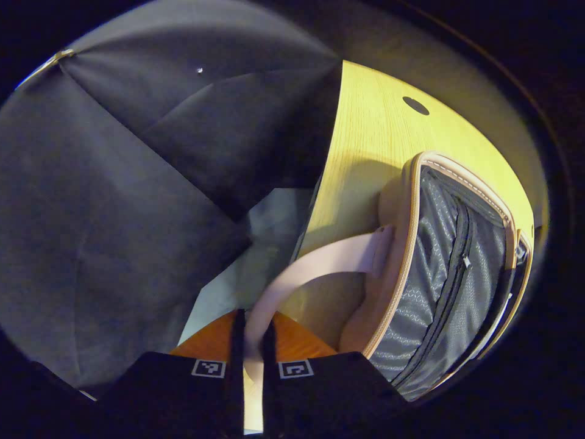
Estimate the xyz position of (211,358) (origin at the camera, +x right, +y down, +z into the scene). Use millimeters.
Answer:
(-34, 73, 63)

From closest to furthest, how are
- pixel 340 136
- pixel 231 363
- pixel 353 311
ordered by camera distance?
pixel 231 363 → pixel 353 311 → pixel 340 136

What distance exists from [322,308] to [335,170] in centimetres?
13.6

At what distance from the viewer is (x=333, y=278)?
146 millimetres

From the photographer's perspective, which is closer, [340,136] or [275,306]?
[275,306]

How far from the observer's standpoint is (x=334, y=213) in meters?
0.163

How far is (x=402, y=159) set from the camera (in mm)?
199

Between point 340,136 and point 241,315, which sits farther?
point 340,136

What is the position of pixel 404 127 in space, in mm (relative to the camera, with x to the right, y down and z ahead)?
(174, -152, 223)

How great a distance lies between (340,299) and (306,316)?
0.100 ft

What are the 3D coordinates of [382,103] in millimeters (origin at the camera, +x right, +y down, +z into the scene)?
(153, -203, 233)

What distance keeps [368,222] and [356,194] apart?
30 millimetres

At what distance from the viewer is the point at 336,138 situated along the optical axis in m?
0.191

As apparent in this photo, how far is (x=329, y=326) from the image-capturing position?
0.446ft

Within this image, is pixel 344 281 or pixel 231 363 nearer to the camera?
pixel 231 363

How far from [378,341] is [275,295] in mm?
71

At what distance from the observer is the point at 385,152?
7.73 inches

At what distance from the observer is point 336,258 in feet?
0.386

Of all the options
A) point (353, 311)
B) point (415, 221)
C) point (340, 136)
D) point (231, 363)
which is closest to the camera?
point (231, 363)

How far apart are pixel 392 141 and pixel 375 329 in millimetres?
228

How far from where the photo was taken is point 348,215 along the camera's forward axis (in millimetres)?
165

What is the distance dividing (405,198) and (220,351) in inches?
5.56

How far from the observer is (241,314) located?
117 millimetres
